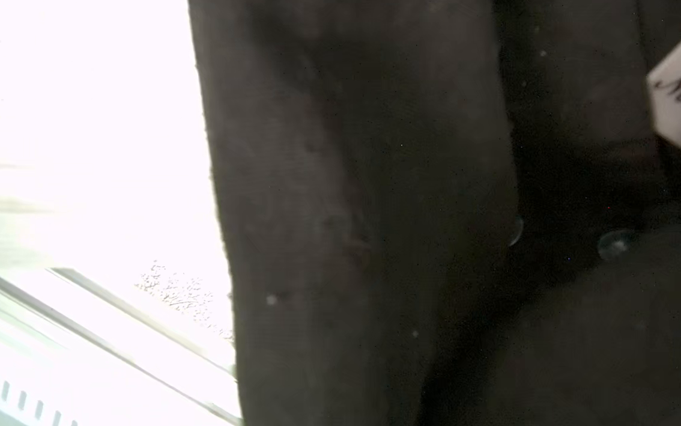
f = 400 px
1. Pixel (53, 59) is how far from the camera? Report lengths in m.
0.191
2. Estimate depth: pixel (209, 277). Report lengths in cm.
20.3
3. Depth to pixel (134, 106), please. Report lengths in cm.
18.8
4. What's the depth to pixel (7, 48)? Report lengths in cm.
19.5
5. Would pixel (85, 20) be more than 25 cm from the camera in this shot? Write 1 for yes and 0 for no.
0
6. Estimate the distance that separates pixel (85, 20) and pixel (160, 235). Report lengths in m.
0.087
